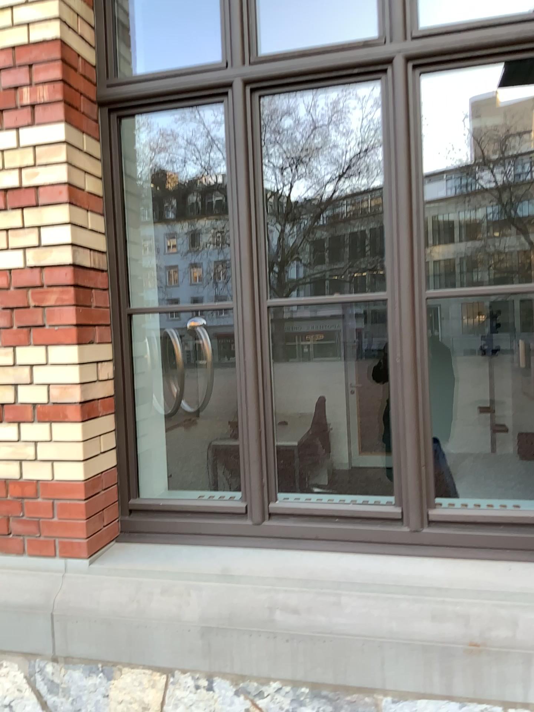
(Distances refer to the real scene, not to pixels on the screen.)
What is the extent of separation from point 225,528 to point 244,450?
0.31 m

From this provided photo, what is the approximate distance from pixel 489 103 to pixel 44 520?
3.06m

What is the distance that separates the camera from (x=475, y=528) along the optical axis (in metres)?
2.02

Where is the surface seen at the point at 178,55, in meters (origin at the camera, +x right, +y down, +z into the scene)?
(-0.61, -2.05, 4.12)

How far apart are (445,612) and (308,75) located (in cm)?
182

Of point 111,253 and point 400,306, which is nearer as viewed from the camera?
point 400,306

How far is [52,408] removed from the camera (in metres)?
2.11

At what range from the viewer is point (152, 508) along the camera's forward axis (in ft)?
7.58

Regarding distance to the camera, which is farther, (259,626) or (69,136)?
(69,136)

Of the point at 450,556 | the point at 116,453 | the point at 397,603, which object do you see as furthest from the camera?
the point at 116,453

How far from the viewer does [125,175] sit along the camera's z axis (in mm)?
2506

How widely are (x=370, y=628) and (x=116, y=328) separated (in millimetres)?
1412

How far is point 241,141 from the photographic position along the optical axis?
2.14 metres

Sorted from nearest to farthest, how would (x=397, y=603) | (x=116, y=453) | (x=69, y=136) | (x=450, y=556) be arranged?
(x=397, y=603)
(x=450, y=556)
(x=69, y=136)
(x=116, y=453)

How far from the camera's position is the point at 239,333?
2.20 metres

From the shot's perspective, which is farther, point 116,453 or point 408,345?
point 116,453

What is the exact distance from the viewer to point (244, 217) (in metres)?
2.15

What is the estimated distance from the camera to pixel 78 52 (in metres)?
2.18

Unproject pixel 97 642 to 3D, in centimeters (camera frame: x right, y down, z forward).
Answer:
(-57, 99, 199)

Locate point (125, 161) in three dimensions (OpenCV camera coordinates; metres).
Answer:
(-0.60, -0.79, 2.50)

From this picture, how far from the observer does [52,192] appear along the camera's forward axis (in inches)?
81.8

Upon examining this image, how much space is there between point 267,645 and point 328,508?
52 centimetres

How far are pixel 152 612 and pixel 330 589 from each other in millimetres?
599
